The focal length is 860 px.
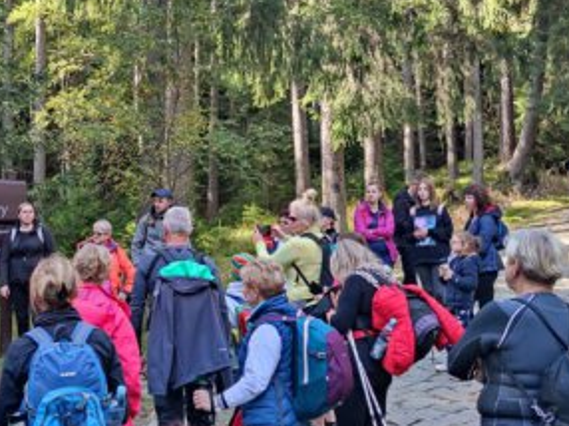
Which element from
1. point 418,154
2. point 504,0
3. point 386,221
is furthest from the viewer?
point 418,154

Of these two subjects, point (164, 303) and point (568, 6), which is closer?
point (164, 303)

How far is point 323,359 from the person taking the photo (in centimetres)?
451

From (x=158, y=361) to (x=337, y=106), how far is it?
1221 cm

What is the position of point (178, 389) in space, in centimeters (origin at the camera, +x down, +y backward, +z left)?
(106, -524, 65)

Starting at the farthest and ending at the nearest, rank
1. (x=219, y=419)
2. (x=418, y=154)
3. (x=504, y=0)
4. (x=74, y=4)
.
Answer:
(x=418, y=154) → (x=504, y=0) → (x=74, y=4) → (x=219, y=419)

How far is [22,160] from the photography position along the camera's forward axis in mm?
16645

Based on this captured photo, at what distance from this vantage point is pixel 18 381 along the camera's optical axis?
12.0ft

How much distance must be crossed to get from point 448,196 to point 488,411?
20.9 m

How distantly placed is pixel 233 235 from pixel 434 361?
364 inches

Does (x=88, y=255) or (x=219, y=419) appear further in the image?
(x=219, y=419)

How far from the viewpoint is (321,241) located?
7543 mm

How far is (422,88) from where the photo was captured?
24070mm

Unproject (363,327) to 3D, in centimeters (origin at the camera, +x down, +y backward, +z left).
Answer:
(68, -530, -46)

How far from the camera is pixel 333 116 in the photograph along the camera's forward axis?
55.8ft

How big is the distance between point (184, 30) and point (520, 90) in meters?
21.9

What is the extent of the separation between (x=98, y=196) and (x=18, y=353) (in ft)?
41.7

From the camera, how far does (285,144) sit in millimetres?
23291

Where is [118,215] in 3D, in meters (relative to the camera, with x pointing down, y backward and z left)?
(0.06, -16.74, 3.27)

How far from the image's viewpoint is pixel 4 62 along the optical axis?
52.9ft

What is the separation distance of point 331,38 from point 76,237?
6052 millimetres

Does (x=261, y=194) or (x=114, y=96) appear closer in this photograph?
(x=114, y=96)

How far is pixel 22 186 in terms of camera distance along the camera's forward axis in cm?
1039
